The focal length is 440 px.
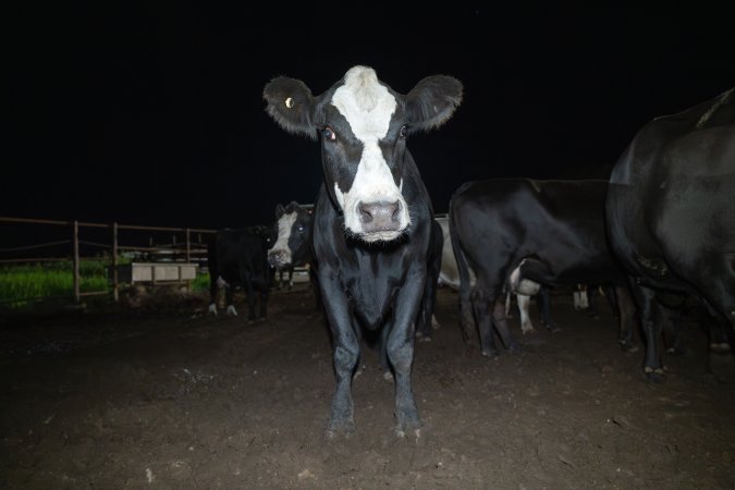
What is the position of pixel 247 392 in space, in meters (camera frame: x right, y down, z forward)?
(-1.05, 1.29, 3.89)

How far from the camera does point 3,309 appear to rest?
28.2 ft

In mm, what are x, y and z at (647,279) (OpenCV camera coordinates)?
(2296, 281, 3641)

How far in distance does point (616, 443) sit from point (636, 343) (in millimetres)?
3345

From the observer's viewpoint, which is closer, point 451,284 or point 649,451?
point 649,451

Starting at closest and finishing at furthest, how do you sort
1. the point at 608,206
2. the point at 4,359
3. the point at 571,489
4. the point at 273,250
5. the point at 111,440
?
the point at 571,489, the point at 111,440, the point at 608,206, the point at 4,359, the point at 273,250

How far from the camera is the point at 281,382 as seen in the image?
415cm

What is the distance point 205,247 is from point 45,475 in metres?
17.2

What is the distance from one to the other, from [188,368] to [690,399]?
465cm

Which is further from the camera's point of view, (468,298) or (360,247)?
(468,298)

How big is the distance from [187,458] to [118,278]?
38.6 ft

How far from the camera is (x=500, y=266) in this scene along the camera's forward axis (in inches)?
212

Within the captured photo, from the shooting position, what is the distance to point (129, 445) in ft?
9.21

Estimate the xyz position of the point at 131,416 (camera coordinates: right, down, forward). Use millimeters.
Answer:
(-1747, 1268, 3281)

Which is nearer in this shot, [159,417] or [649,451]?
[649,451]

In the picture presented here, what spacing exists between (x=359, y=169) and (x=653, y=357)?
3338mm

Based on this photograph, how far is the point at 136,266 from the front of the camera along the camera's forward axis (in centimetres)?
1266

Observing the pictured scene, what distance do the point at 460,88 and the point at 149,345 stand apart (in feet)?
16.5

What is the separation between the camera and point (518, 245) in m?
5.44

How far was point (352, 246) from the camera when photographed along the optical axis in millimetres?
3398

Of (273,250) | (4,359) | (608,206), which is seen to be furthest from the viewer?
(273,250)

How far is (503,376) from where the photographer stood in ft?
13.8

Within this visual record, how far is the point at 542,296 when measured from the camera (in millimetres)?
7090
